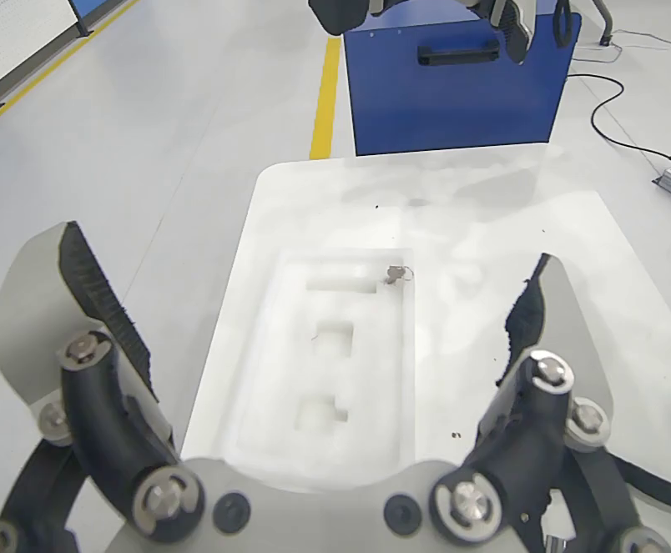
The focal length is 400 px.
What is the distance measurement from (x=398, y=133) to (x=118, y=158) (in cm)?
178.5

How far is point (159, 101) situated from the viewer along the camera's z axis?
2370mm

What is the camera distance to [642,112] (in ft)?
5.729

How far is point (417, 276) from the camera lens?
589 mm

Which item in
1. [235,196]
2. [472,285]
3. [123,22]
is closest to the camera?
[472,285]

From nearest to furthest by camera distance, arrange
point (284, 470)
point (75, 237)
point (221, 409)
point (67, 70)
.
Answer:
point (75, 237), point (284, 470), point (221, 409), point (67, 70)

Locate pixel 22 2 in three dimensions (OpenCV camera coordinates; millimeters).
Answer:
(-2575, -2231, 2820)

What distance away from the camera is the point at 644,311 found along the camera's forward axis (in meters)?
0.512

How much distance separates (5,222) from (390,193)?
78.06 inches

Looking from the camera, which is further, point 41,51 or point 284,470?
point 41,51

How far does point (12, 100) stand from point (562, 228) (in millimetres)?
3702

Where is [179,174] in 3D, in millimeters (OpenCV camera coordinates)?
(-748, -486, 1852)

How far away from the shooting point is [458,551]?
0.059 m

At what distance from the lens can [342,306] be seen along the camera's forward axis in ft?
1.769

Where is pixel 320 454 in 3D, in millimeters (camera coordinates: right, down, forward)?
(-15, 181, 427)

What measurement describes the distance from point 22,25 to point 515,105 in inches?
157.11

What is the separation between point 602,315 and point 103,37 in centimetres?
437.5

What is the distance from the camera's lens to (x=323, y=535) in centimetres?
6.0

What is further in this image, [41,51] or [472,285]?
[41,51]

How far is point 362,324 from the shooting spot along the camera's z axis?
51.8cm

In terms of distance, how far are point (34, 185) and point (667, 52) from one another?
3504mm

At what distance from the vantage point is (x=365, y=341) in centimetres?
50.3

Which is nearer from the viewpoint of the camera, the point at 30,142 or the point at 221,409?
the point at 221,409
